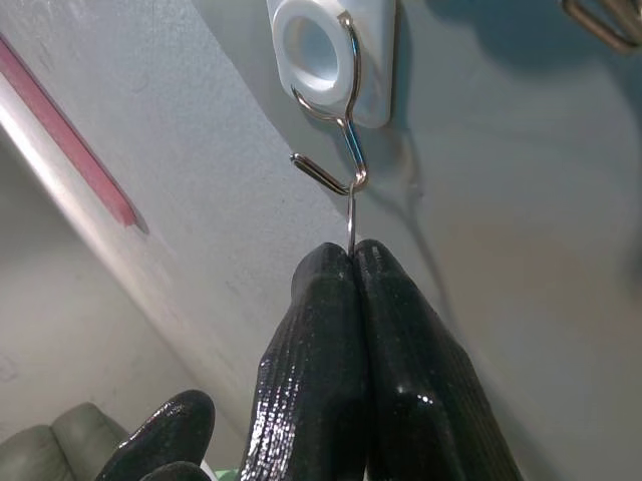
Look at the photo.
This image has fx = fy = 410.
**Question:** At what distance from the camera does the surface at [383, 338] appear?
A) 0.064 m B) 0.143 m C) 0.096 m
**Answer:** A)

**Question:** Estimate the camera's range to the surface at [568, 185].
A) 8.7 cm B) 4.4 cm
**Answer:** A)

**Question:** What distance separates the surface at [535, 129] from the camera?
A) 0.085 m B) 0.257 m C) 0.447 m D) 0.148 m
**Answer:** A)

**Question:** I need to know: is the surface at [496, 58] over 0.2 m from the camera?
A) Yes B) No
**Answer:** B)

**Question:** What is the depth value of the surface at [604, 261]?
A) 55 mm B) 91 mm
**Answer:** B)

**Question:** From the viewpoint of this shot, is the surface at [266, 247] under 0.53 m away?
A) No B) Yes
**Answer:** B)

